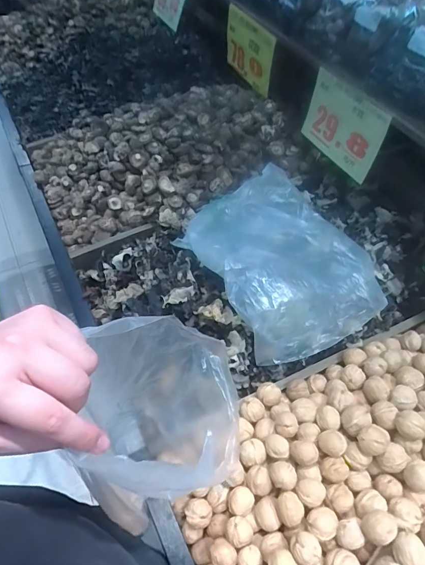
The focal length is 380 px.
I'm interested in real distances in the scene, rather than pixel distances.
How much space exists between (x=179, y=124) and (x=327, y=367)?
0.618 metres

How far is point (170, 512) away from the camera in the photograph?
534 mm

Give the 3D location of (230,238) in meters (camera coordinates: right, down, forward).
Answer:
(0.030, -0.072, 0.626)

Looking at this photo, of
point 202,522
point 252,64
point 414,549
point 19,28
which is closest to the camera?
point 414,549

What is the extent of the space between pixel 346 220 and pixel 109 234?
50.6 cm

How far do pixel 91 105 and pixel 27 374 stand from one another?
98.5cm

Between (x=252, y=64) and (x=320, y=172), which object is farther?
(x=252, y=64)

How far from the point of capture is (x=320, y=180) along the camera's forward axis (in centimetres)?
93.6

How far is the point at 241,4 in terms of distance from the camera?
98.8cm

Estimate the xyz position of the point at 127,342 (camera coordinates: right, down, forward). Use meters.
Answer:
(-0.086, 0.061, 0.384)

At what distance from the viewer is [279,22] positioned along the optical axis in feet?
3.017

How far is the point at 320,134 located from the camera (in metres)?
0.878

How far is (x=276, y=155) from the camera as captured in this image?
37.16 inches

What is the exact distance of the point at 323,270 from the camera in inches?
23.61

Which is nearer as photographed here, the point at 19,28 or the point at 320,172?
the point at 320,172

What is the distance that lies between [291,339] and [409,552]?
0.888ft

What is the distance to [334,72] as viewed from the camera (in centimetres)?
79.2

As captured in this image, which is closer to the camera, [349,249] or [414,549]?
[414,549]

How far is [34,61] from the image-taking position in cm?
124.0

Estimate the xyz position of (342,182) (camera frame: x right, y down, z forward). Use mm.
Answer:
(319, -246, 939)

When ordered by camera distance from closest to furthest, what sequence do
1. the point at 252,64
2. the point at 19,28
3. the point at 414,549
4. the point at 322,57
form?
the point at 414,549, the point at 322,57, the point at 252,64, the point at 19,28

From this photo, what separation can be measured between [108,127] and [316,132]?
0.483 m

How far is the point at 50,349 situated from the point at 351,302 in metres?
0.456
